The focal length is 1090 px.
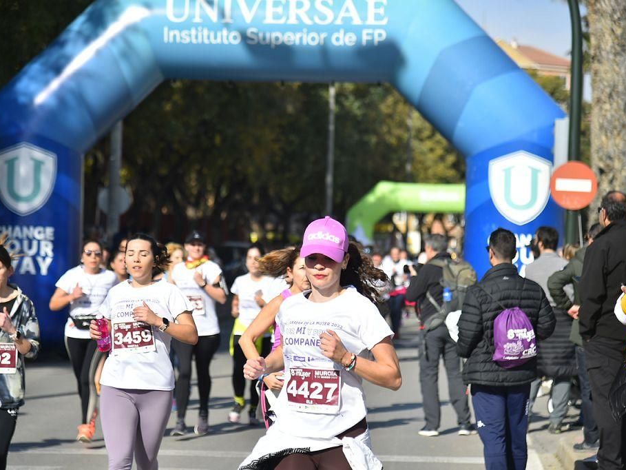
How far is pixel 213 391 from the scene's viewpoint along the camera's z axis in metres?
12.8

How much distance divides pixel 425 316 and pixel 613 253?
3.85 metres

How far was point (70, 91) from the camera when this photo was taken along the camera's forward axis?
15.4m

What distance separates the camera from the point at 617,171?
12.3m

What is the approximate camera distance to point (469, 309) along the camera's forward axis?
6779 millimetres

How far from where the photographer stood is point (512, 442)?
676 centimetres

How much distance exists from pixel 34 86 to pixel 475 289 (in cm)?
1017

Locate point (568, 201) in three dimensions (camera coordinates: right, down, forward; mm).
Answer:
(2964, -388, 12639)

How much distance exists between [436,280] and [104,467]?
3752 mm

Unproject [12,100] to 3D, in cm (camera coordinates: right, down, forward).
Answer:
(-425, -190, 1534)

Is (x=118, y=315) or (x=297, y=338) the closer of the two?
(x=297, y=338)

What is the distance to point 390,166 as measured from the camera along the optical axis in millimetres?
54729

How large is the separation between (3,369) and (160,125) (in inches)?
883

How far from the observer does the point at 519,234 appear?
15115mm

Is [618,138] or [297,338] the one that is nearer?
[297,338]

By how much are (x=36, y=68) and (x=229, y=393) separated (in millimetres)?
5802

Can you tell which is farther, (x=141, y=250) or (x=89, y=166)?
(x=89, y=166)

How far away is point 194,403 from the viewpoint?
11824 mm

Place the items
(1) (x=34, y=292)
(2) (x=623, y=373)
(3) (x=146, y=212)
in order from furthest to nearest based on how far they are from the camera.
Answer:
1. (3) (x=146, y=212)
2. (1) (x=34, y=292)
3. (2) (x=623, y=373)

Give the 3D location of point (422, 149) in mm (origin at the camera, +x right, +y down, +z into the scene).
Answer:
(6385, -5000, 63441)

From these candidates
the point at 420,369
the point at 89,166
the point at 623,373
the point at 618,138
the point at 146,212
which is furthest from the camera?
the point at 146,212

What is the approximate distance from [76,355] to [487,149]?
7697mm

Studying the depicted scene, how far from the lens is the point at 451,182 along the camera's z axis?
208ft
